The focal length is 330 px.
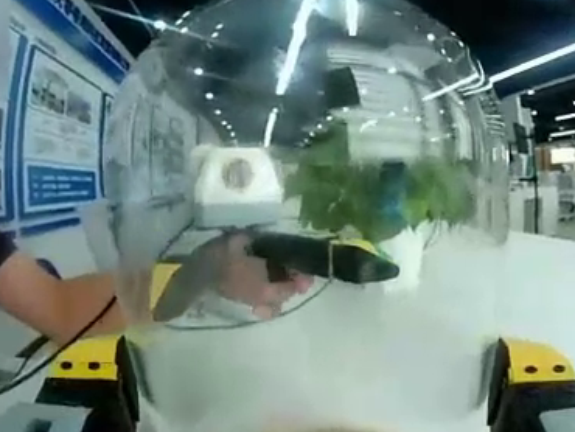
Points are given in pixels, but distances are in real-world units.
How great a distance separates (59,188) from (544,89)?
5.819 metres

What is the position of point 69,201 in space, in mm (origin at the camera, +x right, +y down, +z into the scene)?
(-1696, -67, 2148)

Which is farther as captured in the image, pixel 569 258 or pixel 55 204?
pixel 55 204

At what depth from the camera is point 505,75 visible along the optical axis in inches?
137.99

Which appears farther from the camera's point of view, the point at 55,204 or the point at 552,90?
the point at 552,90

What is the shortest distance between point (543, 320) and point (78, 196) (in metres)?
2.865

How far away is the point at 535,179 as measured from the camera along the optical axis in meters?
3.009

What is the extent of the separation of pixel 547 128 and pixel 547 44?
6.628 feet

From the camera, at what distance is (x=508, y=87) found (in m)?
3.794

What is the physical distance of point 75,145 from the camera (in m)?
2.229

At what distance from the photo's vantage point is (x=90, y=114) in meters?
2.457

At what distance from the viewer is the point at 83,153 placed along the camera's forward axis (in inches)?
93.08

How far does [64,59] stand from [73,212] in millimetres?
1182

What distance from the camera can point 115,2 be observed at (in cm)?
235.7

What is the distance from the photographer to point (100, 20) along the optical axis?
2.323 m

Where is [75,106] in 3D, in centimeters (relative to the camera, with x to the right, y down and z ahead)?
(-174.8, -82.7, 216.6)

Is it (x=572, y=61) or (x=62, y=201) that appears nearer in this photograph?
(x=62, y=201)

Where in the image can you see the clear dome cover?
(300,157)
